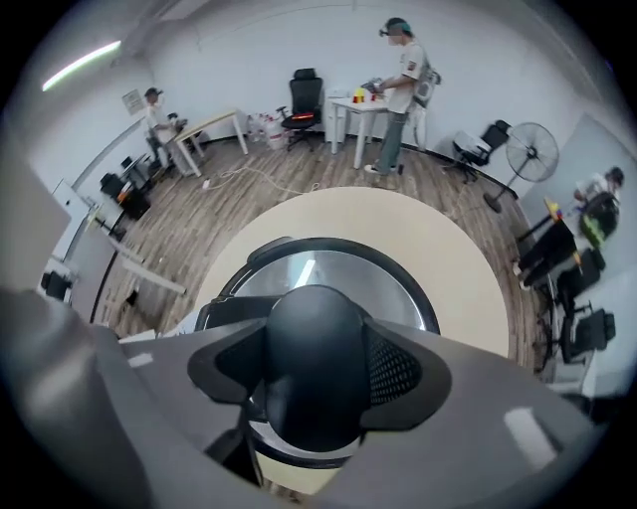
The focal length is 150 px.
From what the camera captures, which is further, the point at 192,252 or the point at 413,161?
the point at 413,161

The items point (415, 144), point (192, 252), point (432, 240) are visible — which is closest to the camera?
point (432, 240)

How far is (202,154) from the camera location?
257.5cm

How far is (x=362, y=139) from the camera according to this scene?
1474 mm

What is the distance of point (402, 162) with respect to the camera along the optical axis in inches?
76.60

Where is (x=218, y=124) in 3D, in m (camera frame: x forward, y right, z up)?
(2.595, -2.376, 2.984)

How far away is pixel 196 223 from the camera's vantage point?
1.586 m

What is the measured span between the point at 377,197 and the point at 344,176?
144.9 centimetres

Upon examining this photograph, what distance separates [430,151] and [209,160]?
4287 millimetres

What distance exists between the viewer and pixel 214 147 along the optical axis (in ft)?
9.195

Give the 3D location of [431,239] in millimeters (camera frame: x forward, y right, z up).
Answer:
(433, 383, 32)

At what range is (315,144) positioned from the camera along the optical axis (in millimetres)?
2288

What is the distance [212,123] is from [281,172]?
4.691 feet

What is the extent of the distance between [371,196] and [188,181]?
322.5cm

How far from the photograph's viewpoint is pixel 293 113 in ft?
6.661

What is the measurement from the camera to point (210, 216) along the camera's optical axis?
1621mm

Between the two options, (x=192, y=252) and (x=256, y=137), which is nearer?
(x=192, y=252)
